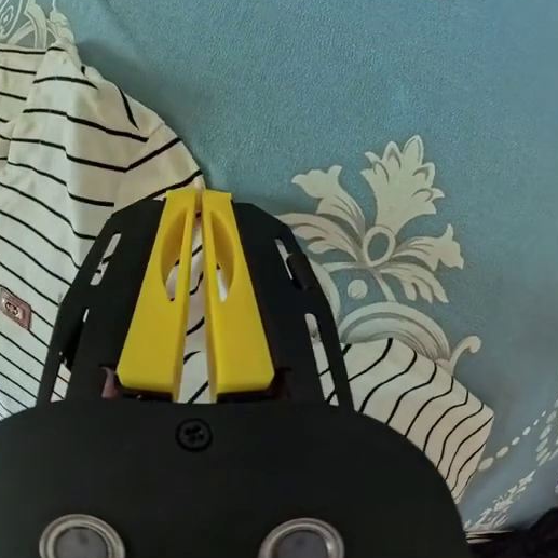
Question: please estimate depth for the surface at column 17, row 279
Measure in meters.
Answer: About 0.184 m.

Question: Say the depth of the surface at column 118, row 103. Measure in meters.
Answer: 0.146 m from the camera.

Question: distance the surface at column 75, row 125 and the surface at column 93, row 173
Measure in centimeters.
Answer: Close to 3.5 cm.

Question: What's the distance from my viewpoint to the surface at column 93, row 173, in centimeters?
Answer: It's 15.9 cm away.

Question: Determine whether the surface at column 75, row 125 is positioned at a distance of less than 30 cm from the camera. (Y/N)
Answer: Y

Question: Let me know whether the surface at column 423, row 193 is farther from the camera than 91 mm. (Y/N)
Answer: Y

